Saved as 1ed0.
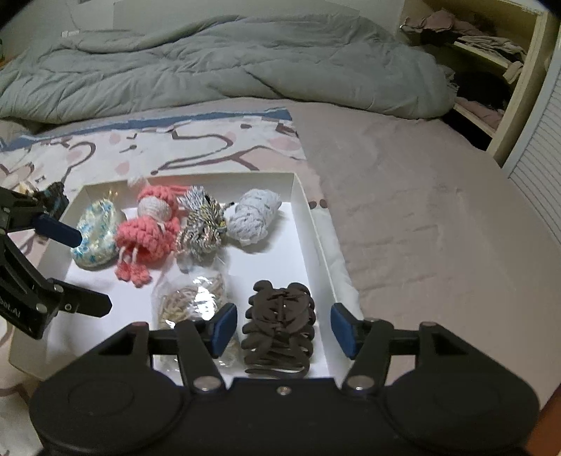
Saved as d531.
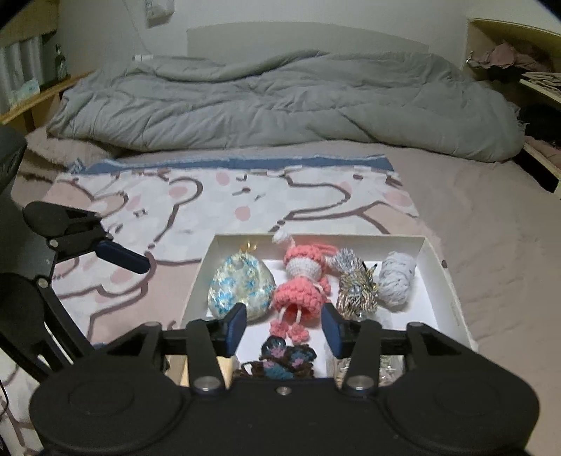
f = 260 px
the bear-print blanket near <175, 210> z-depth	18.8 in
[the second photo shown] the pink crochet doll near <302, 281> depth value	11.9 in
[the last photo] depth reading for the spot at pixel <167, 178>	21.8 in
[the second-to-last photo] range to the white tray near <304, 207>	11.9 in
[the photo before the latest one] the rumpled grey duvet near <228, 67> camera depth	24.4 in
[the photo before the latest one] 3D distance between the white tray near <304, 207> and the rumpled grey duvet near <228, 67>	23.5 in
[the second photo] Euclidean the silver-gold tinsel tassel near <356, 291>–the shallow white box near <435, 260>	5.1 in
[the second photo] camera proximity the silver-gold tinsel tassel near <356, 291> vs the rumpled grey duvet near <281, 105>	the silver-gold tinsel tassel
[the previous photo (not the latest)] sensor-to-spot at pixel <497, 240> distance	15.9 in
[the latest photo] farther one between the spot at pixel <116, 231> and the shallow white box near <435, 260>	the spot at pixel <116, 231>
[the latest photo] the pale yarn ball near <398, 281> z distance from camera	11.9 in
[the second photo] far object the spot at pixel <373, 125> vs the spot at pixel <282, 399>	the spot at pixel <373, 125>
